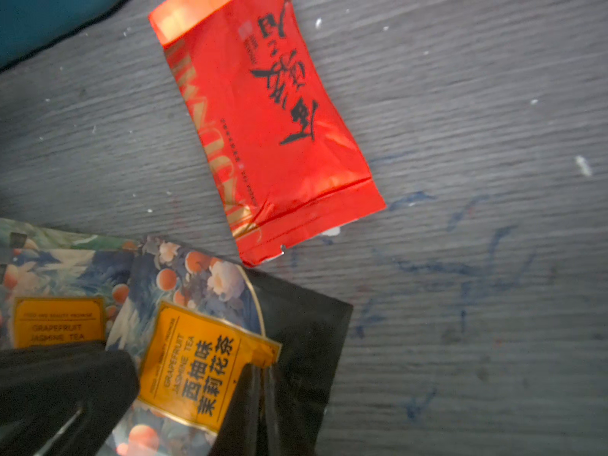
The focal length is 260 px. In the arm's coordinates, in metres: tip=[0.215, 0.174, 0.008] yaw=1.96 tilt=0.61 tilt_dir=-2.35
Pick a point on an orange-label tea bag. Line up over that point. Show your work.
Orange-label tea bag: pixel (192, 355)
Spot straight below the gripper: (270, 375)
Error right in the image ≈ -0.026 m
Error up in the image ≈ 0.007 m
Image right, in the arm's axes = (cos(yaw), sin(yaw)) = (cos(1.96), sin(1.96)) = (-0.379, 0.925)
Image up, in the arm's axes = (-sin(yaw), cos(yaw)) = (-0.925, -0.379)
Move = error right · image right + error up · image up = -0.026 · (-0.379, 0.925) + 0.007 · (-0.925, -0.379) = (0.003, -0.027) m
Goal = tip + move = (0.215, 0.174) + (0.003, -0.027) = (0.218, 0.147) m
Length of the move = √(0.003² + (-0.027)²) = 0.027 m
Lined up before moving (within 0.02 m)? 0.027 ≥ 0.02, so no
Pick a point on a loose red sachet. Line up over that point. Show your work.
Loose red sachet: pixel (271, 126)
Spot straight below the gripper: (270, 375)
Error right in the image ≈ 0.003 m
Error up in the image ≈ 0.084 m
Image right, in the arm's axes = (cos(yaw), sin(yaw)) = (cos(1.96), sin(1.96)) = (-0.379, 0.925)
Image up, in the arm's axes = (-sin(yaw), cos(yaw)) = (-0.925, -0.379)
Move = error right · image right + error up · image up = 0.003 · (-0.379, 0.925) + 0.084 · (-0.925, -0.379) = (-0.079, -0.029) m
Goal = tip + move = (0.215, 0.174) + (-0.079, -0.029) = (0.136, 0.145) m
Length of the move = √((-0.079)² + (-0.029)²) = 0.084 m
Lined up before moving (within 0.02 m)? 0.084 ≥ 0.02, so no
